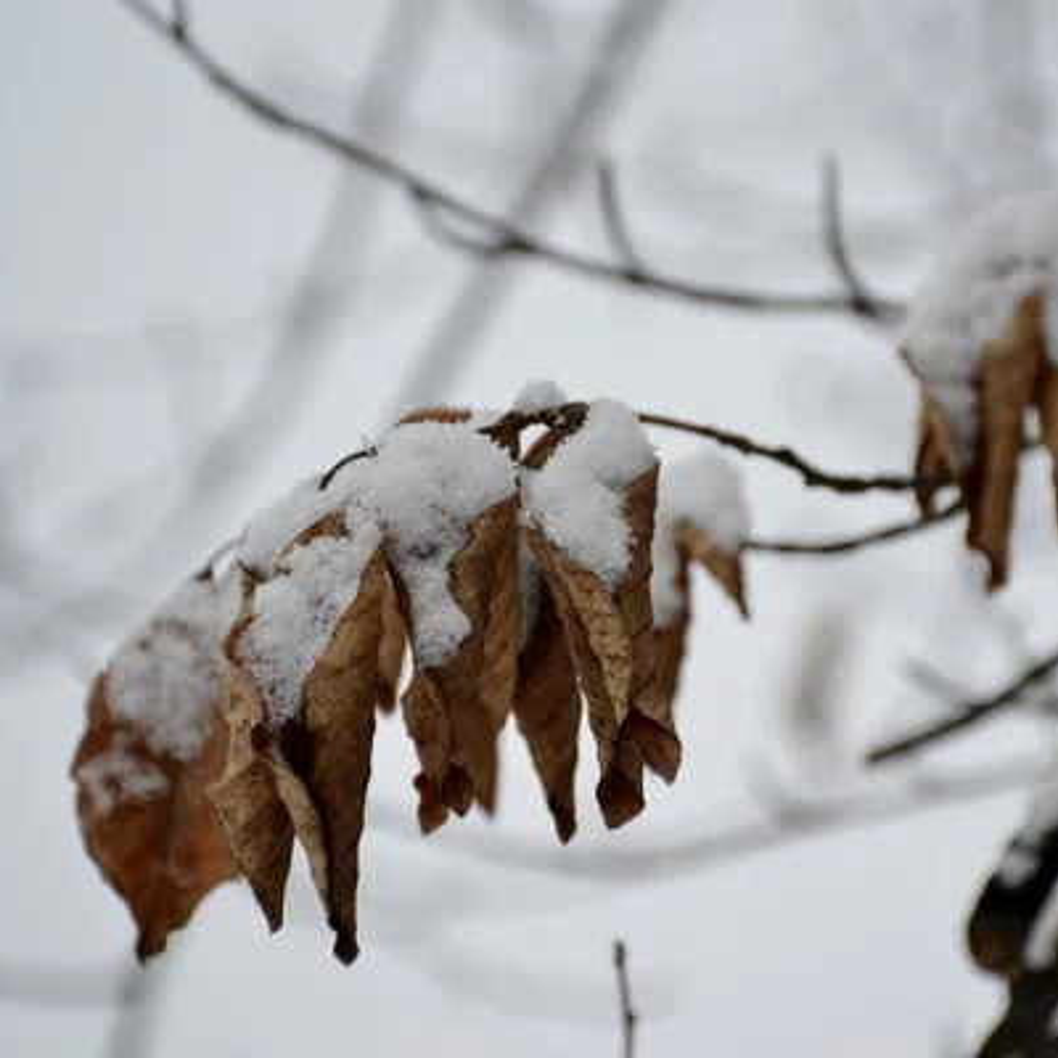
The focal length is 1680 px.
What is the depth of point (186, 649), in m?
0.37
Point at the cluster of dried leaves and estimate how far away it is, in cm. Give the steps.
Location: (443, 707)
Endpoints: (88, 850), (739, 554)
Apparent size = √((739 - 88)² + (850 - 554)²) = 715 px
Physical size ≈ 13.1 cm
Distance = focal length · physical size / apparent size = 1680 · 13.1 / 715 = 30.8 cm
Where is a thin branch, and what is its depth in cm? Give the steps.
Location: (789, 458)
Endpoints: (638, 413), (942, 482)
Apparent size = √((942 - 638)² + (482 - 413)²) = 312 px
Physical size ≈ 7.5 cm
Distance = focal length · physical size / apparent size = 1680 · 7.5 / 312 = 40.4 cm
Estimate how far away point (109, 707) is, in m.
0.37
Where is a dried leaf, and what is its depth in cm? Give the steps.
Location: (316, 741)
Endpoints: (331, 514), (337, 953)
Apparent size = √((337 - 331)² + (953 - 514)²) = 439 px
Physical size ≈ 7.7 cm
Distance = focal length · physical size / apparent size = 1680 · 7.7 / 439 = 29.5 cm
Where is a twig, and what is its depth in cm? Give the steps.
Location: (853, 540)
Endpoints: (744, 548), (961, 511)
Apparent size = √((961 - 744)² + (548 - 511)²) = 220 px
Physical size ≈ 5.6 cm
Distance = focal length · physical size / apparent size = 1680 · 5.6 / 220 = 42.8 cm
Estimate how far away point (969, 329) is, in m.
0.38
